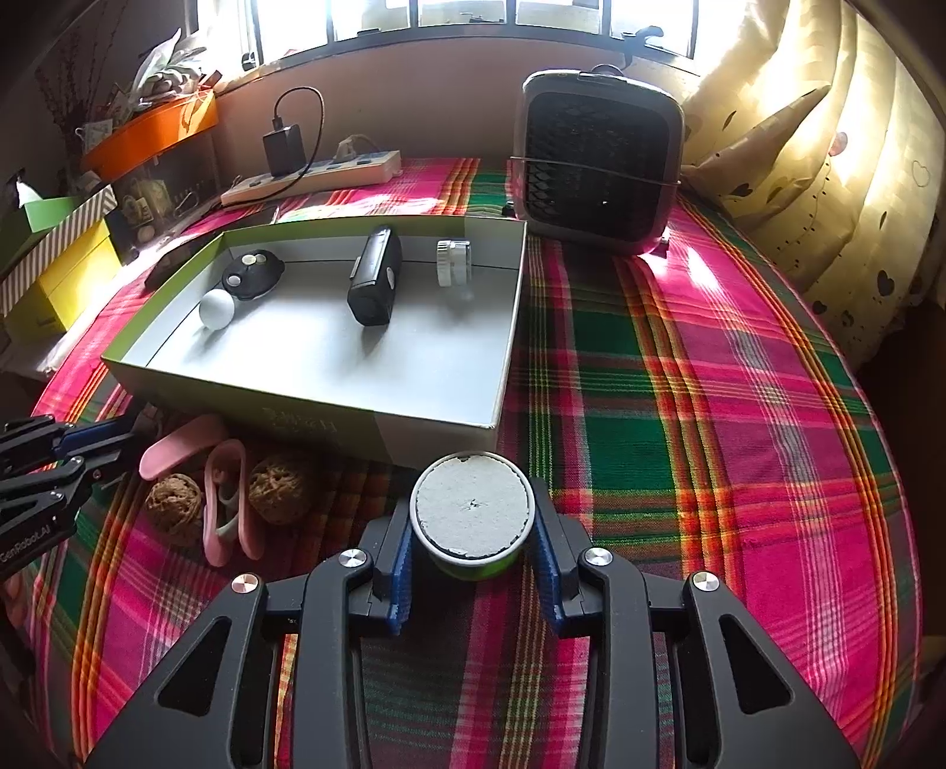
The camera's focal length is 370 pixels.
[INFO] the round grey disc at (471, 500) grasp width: 3.1 cm
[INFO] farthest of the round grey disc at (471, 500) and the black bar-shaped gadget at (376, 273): the black bar-shaped gadget
